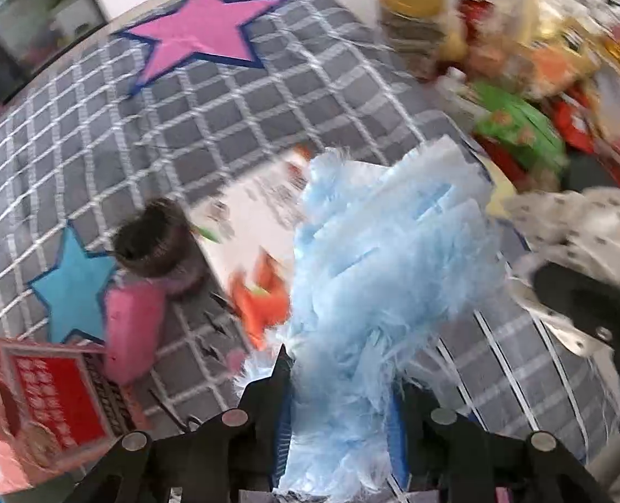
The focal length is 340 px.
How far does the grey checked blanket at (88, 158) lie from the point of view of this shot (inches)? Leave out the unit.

11.3

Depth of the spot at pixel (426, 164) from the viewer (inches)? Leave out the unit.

3.5

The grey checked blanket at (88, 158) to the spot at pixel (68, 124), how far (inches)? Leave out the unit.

3.0

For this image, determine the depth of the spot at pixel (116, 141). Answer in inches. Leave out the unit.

11.5

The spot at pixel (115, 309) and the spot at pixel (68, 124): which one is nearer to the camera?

spot at pixel (115, 309)

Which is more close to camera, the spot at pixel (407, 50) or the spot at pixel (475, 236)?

spot at pixel (475, 236)

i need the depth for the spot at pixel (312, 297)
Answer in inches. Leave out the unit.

3.8

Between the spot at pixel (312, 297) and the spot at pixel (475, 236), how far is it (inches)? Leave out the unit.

1.9

